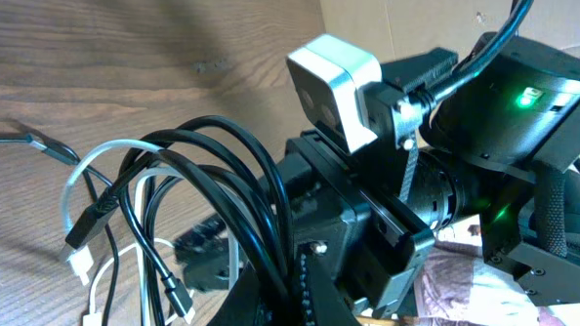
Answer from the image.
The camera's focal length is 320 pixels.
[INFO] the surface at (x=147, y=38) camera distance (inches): 14.9
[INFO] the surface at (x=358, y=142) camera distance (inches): 5.2
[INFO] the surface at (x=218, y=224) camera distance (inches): 6.0
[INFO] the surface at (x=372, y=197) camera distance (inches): 5.9
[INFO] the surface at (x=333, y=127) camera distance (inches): 5.2
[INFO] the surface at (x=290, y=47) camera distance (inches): 27.3
